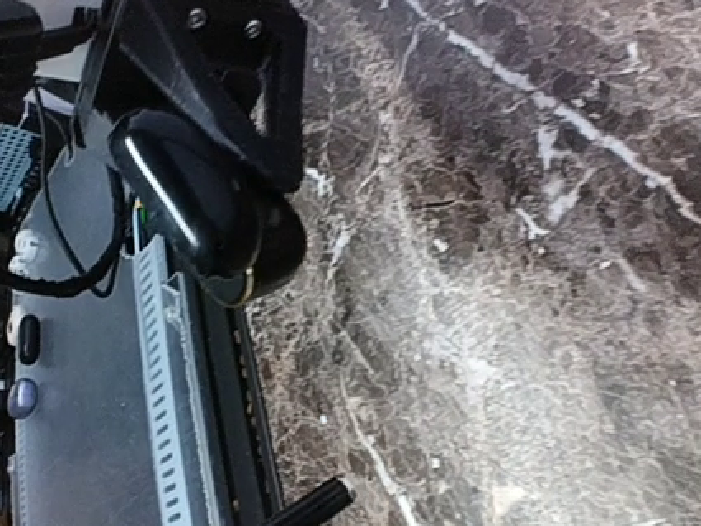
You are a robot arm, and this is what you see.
Which object, the point at x=81, y=297 or the point at x=10, y=218, has more distance to the camera? Answer: It would be the point at x=10, y=218.
Which object, the point at x=498, y=393 or the point at x=451, y=170, has more distance to the camera? Answer: It would be the point at x=451, y=170.
Which object, the point at x=60, y=225 or the point at x=5, y=12, has more distance to the camera? Answer: It would be the point at x=60, y=225.
From where this photo was taken, how far away is the point at x=553, y=65? Answer: The camera is 0.233 m from the point at x=553, y=65.
Measure the straight-line distance from the point at x=60, y=225 to the point at x=10, y=218. Answer: Just about 0.373 m.
